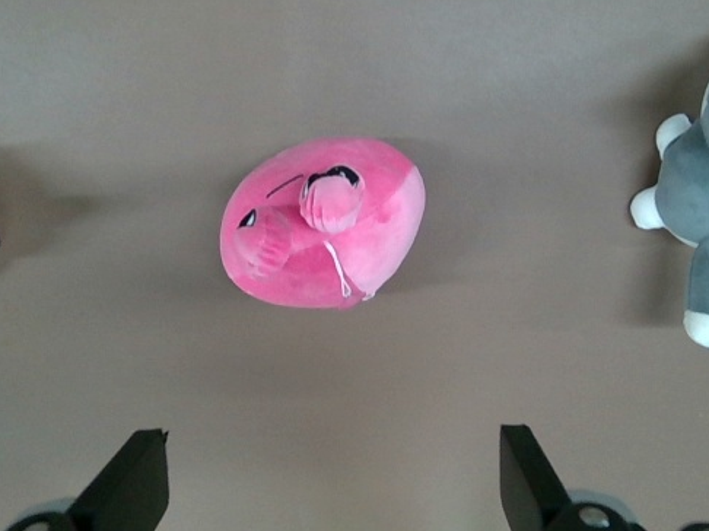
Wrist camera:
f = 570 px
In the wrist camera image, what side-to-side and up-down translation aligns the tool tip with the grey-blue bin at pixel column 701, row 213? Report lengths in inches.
not in the image
Does this frame include the pink toy? Write 1 for yes and 0 for no.
1
Across and up/down, how far is the tape at pixel column 477, row 132 from where the TCP is pointing? Report lengths in inches.
not found
